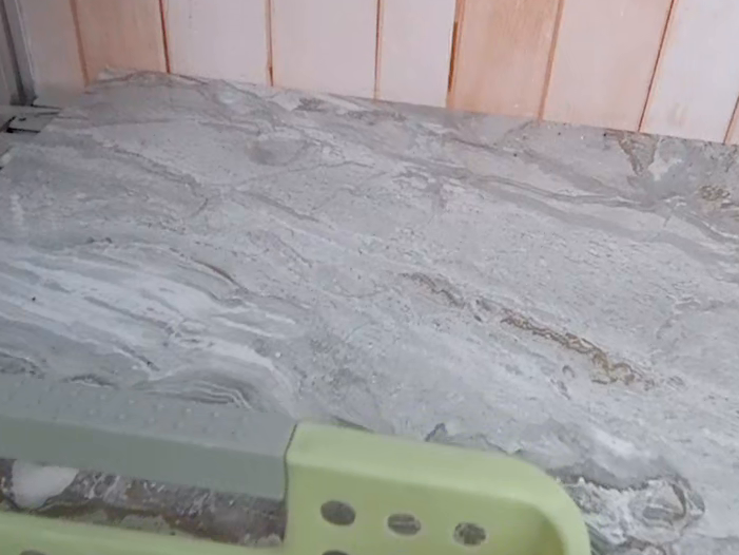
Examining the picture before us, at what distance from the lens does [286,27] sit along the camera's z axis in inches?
18.47

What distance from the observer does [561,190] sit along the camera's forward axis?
0.407 m

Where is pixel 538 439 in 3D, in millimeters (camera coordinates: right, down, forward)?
(66, 58, 268)

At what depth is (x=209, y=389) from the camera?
0.936ft

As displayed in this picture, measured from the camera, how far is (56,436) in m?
0.167

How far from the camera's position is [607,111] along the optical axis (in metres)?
0.473

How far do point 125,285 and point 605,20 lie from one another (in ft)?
1.062

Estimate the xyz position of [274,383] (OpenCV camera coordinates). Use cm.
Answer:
(-3.5, 3.8, 28.8)

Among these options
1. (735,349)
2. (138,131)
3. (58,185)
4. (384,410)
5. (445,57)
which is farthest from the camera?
(445,57)

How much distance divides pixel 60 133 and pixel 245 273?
163 mm

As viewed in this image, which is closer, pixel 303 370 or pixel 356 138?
pixel 303 370

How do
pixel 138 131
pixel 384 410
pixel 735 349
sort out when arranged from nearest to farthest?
pixel 384 410 → pixel 735 349 → pixel 138 131

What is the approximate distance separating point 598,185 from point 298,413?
0.234 meters

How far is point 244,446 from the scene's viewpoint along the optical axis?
159 mm

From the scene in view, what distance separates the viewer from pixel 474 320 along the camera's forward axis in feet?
1.047

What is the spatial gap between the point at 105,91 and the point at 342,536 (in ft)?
1.246

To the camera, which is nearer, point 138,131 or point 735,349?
point 735,349

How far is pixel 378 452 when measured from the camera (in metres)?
0.157

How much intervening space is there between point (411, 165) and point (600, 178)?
0.380 feet

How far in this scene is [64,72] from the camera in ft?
1.642

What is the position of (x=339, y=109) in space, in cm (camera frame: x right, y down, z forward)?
(-1.6, -10.3, 47.0)

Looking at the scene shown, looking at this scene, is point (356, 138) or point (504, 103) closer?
point (356, 138)

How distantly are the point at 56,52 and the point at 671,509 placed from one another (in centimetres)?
45.1
